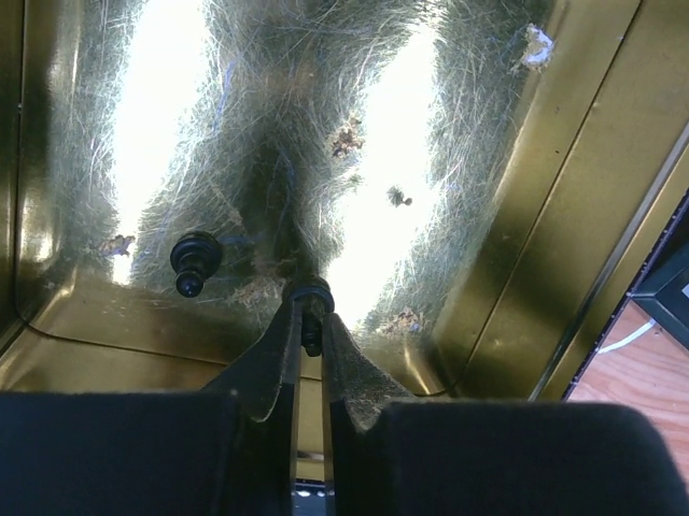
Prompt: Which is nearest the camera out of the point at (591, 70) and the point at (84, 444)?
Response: point at (84, 444)

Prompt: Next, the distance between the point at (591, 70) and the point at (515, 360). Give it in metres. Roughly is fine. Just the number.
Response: 0.10

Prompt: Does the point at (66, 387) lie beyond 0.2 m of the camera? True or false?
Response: False.

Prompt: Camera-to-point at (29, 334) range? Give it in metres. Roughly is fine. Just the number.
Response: 0.15

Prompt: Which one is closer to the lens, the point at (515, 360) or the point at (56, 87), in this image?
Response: point at (56, 87)

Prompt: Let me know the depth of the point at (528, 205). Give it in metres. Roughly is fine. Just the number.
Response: 0.16

